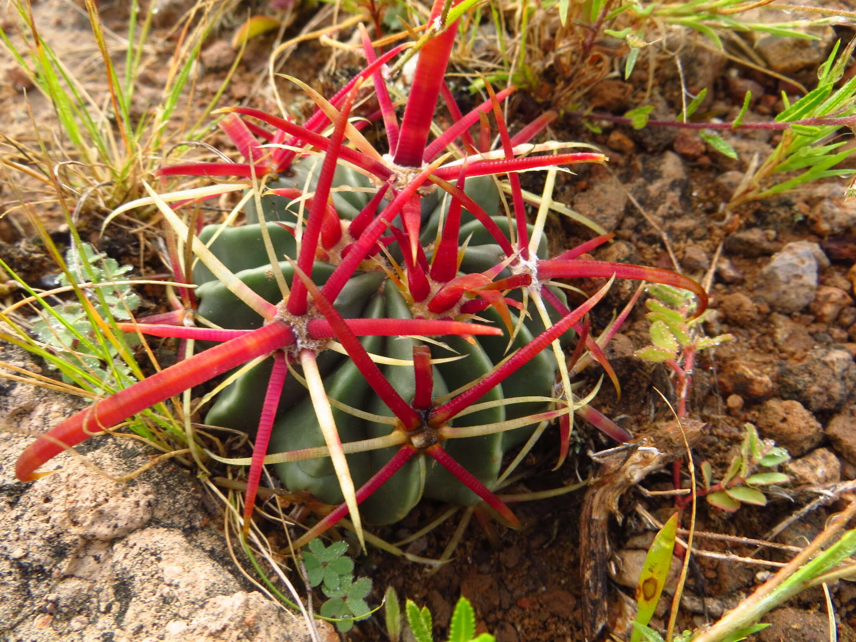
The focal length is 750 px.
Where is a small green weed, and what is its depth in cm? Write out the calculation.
Position in the image: (337, 583)
Endpoints: (315, 539), (355, 620)
Span in the image = √((355 - 315)² + (620 - 539)²) = 90 px
Real span ≈ 2.1 cm
Depth = focal length · real span / span in the image = 750 · 2.1 / 90 = 17.5 cm
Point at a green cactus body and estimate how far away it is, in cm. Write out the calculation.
Position in the image: (352, 381)
Endpoints: (195, 273), (519, 442)
Span in the image = √((519 - 195)² + (442 - 273)²) = 365 px
Real span ≈ 8.4 cm
Depth = focal length · real span / span in the image = 750 · 8.4 / 365 = 17.3 cm
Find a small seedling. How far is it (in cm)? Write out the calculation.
Position in the image: (676, 336)
Endpoints: (666, 285), (685, 415)
Span in the image = √((685 - 666)² + (415 - 285)²) = 131 px
Real span ≈ 3.5 cm
Depth = focal length · real span / span in the image = 750 · 3.5 / 131 = 20.0 cm
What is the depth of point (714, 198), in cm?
25.7
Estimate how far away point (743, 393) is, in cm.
21.8
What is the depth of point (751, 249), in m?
0.248
